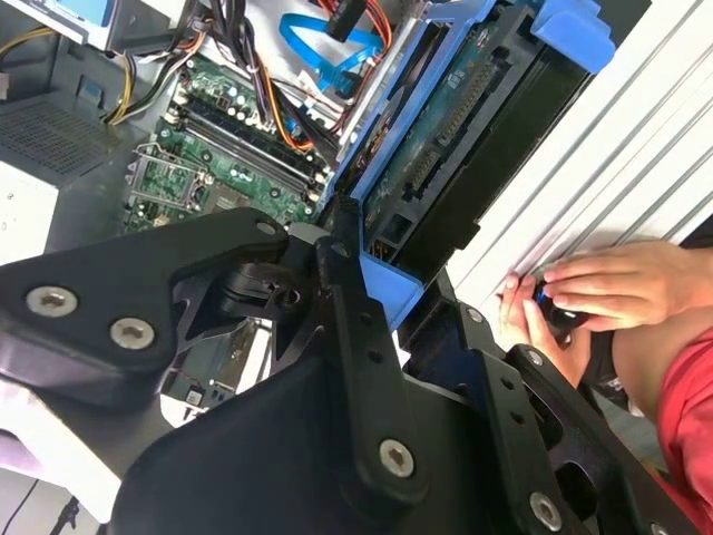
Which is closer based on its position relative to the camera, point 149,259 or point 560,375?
point 149,259

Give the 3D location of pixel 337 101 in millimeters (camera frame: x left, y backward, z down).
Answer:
(14, -358, -133)

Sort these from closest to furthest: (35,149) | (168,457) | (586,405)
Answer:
1. (168,457)
2. (586,405)
3. (35,149)

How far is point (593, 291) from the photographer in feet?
1.46

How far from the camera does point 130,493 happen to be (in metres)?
0.05

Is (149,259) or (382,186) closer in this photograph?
(149,259)

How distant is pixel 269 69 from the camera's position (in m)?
0.41

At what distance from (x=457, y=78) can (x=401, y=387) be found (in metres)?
0.08

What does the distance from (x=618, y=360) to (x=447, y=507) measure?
35.88 inches

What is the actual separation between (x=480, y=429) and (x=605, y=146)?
44.6 cm

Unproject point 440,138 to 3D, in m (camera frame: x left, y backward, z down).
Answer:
(-0.022, -0.115, -0.033)

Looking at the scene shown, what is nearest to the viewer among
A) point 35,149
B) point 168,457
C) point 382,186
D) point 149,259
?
point 168,457

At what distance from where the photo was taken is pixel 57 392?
0.205 ft

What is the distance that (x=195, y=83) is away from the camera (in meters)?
0.40

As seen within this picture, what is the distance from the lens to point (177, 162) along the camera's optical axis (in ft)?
1.43

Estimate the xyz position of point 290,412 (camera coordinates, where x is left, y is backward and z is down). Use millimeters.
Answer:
(10, -71, 24)

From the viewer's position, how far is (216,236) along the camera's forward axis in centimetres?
9.6

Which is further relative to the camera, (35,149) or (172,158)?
(172,158)

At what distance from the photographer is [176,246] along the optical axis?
0.09 m

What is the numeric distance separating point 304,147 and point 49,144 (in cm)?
20.1

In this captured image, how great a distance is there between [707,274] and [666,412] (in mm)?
304

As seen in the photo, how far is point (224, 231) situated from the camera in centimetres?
10.0
